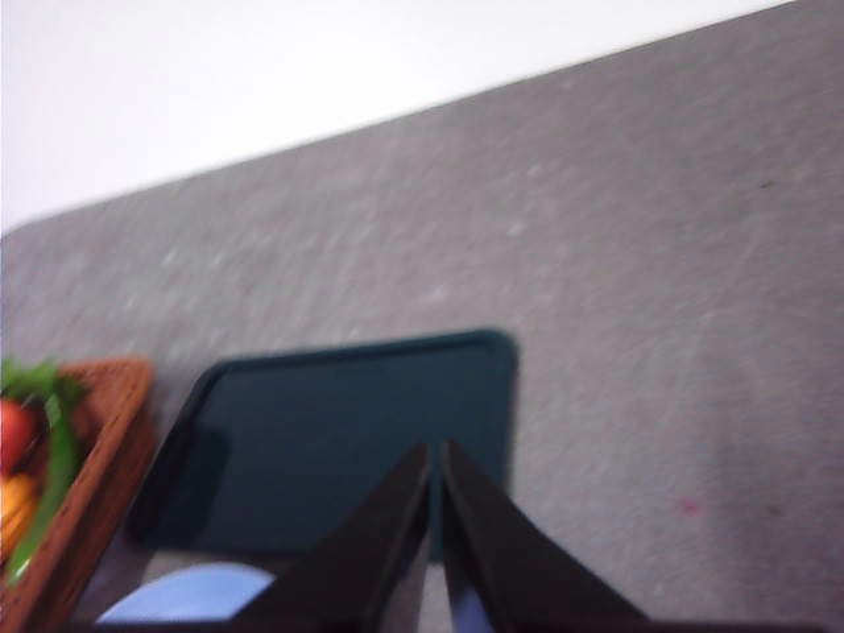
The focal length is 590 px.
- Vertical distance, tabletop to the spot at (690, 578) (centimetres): 0.0
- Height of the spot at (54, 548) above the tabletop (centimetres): 5.8
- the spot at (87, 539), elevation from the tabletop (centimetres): 2.6
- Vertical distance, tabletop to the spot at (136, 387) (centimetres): 5.9
